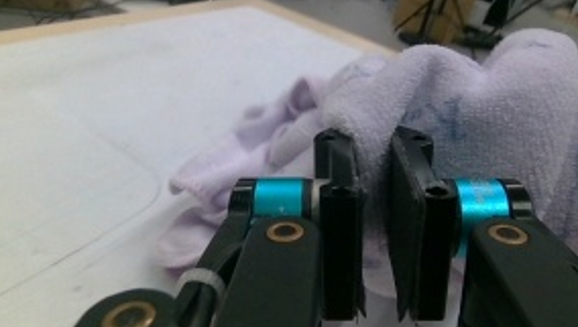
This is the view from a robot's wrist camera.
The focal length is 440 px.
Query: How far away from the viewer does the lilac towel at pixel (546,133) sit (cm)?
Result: 10.4 centimeters.
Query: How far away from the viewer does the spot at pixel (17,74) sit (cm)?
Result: 33.9 centimeters.
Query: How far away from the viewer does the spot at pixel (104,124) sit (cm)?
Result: 30.5 centimeters.
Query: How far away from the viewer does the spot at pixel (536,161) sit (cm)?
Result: 10.6 centimeters.
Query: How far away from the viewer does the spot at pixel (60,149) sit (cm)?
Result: 27.7 centimeters.
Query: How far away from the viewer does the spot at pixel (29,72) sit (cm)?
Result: 34.4 centimeters.
